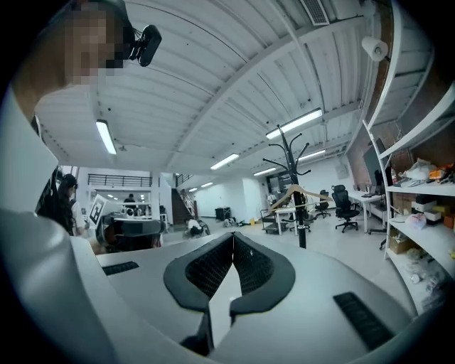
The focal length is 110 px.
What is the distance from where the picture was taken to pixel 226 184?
5.527 metres

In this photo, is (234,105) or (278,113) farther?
(278,113)

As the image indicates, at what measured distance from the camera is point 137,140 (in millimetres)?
2109

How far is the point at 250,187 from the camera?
5.229 m

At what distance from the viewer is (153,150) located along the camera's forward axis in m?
2.708

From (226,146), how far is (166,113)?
6.344 feet

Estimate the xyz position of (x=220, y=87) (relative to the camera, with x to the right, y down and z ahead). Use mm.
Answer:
(-165, -1446, 1330)

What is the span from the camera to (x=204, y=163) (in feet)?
13.813

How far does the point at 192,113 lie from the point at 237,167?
3.610 m

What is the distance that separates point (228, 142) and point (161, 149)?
77.47 inches

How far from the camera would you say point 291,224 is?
11.312 feet

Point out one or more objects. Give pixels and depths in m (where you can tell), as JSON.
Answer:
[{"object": "hanger", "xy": [292, 190]}, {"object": "rack", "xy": [299, 212], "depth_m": 0.665}]

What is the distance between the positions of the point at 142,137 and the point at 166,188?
367.2 cm

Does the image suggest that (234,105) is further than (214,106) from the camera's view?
Yes

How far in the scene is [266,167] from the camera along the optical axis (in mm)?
5135

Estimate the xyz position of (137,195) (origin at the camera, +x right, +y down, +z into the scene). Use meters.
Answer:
(-3.488, 0.520, 3.261)

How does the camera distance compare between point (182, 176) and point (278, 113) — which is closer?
point (278, 113)

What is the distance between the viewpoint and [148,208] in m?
2.999
